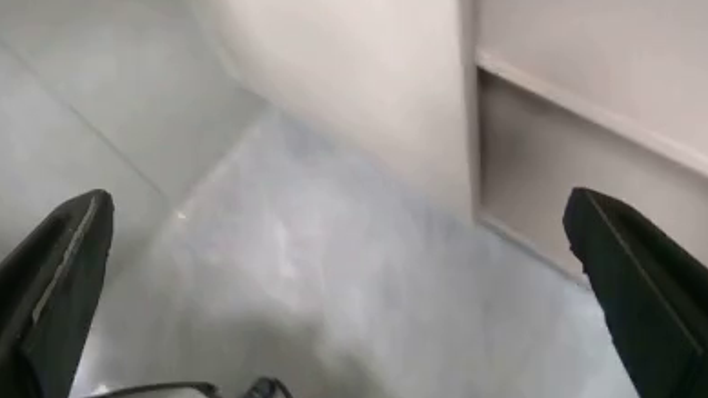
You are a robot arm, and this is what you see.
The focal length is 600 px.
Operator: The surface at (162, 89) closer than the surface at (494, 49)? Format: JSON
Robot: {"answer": false}
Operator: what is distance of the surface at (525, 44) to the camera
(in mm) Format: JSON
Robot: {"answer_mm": 500}
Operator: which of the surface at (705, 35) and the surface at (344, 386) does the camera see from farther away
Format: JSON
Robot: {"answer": "surface at (344, 386)"}
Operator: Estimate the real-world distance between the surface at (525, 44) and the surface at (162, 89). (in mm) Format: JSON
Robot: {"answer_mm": 500}
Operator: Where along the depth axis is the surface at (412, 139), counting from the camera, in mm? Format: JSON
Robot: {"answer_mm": 663}
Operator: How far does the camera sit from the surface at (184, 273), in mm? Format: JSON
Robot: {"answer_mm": 928}
